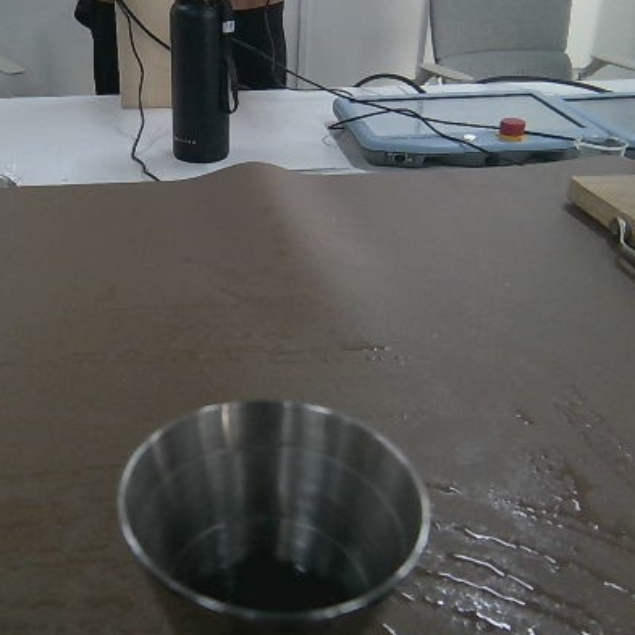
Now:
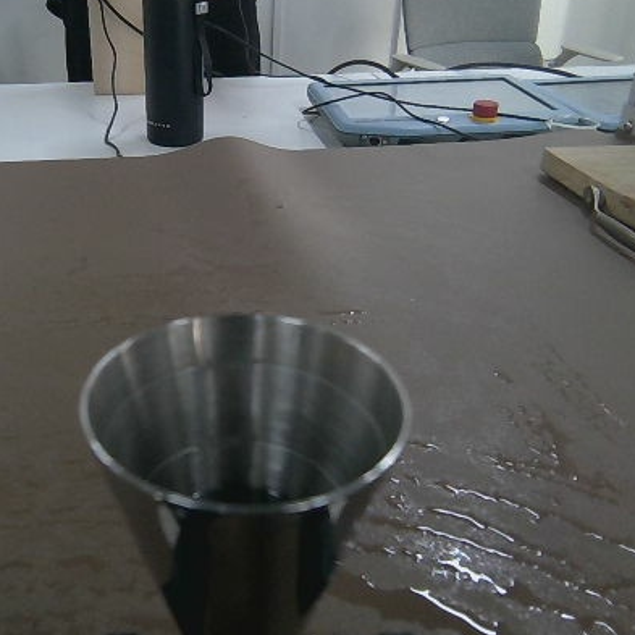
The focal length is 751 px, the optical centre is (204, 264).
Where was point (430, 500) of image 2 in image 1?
[451, 545]
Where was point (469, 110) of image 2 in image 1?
[495, 128]
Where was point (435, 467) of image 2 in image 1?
[456, 512]
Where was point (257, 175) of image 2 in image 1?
[283, 202]
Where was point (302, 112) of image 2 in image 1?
[328, 127]
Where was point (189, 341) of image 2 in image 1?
[218, 426]
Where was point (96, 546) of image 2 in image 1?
[124, 587]
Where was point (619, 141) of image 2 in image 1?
out of view
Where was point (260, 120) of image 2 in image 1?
[286, 136]
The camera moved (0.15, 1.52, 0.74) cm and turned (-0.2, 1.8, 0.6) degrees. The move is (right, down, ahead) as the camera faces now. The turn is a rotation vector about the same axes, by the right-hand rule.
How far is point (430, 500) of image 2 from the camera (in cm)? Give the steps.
Match in image 1: (451, 545)
Lens distortion: small
With the camera's turn undone = (451, 545) rotated by (0.2, -1.8, -0.6) degrees = (428, 537)
Parallax in y = 537 - 500 = 37 px
Pixels from centre = 537 - 264 = 273 px
Depth = (focal length · move down - pixels from centre · move ahead) / parallax = (751 · 1.52 - 273 · 0.74) / 37 = (1141.52 - 202.02) / 37 = 939.5 / 37 = 25.4 cm
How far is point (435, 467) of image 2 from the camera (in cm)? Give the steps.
Match in image 1: (456, 512)
Lens distortion: small
With the camera's turn undone = (456, 512) rotated by (0.2, -1.8, -0.6) degrees = (432, 504)
Parallax in y = 504 - 467 = 37 px
Pixels from centre = 504 - 264 = 240 px
Depth = (focal length · move down - pixels from centre · move ahead) / parallax = (751 · 1.52 - 240 · 0.74) / 37 = (1141.52 - 177.6) / 37 = 963.92 / 37 = 26.1 cm
